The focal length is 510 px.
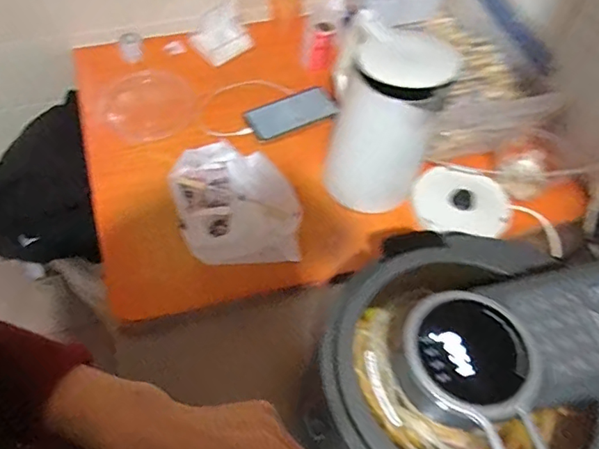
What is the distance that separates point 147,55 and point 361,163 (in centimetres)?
47.5

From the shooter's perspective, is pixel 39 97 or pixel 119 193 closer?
pixel 119 193

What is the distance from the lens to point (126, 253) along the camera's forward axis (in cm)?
78.4

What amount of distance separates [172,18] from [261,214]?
1.606 feet

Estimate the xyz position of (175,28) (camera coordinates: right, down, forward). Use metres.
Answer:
(-0.247, -0.388, 0.994)

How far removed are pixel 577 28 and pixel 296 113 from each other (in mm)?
467

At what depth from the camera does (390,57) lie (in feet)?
2.228

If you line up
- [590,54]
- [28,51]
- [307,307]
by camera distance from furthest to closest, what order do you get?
[28,51], [590,54], [307,307]

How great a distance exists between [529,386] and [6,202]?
1027 mm

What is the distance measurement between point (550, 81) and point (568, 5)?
0.413 ft

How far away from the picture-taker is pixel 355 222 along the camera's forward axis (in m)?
0.822

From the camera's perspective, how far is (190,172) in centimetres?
81.9

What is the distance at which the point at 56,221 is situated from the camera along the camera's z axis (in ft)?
3.505

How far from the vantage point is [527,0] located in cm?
100.7

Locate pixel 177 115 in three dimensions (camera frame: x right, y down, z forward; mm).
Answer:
(-219, -194, 889)

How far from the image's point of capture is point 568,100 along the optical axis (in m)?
0.887

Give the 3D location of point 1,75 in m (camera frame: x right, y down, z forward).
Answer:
(-0.600, -0.300, 0.972)

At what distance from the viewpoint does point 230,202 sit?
778mm

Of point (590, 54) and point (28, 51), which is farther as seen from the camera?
point (28, 51)

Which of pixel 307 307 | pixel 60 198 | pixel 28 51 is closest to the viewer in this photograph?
pixel 307 307

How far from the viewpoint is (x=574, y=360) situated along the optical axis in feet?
1.611

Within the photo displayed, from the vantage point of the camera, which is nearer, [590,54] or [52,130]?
[590,54]

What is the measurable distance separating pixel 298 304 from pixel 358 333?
19.3 cm
